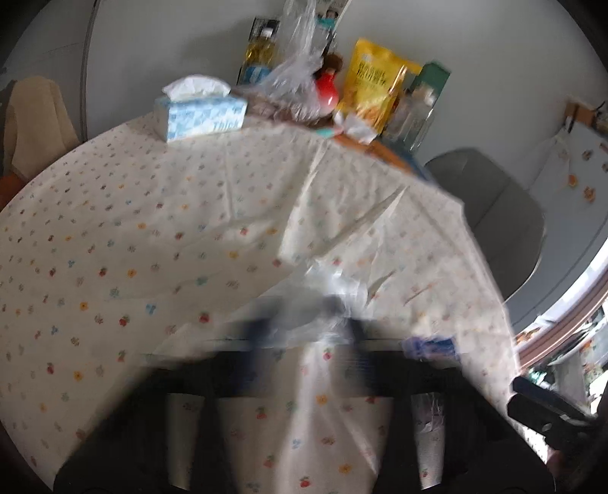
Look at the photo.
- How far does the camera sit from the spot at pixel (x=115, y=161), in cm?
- Maybe 21.2 centimeters.
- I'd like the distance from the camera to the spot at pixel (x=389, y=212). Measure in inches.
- 12.0 inches, roughly.
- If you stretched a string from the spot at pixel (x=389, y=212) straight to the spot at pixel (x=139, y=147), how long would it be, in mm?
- Around 365 millimeters.
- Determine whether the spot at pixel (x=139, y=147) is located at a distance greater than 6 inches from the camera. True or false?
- true
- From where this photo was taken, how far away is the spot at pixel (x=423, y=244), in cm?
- It's roughly 28.0 centimeters from the lens.
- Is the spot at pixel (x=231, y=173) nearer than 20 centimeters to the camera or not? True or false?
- false
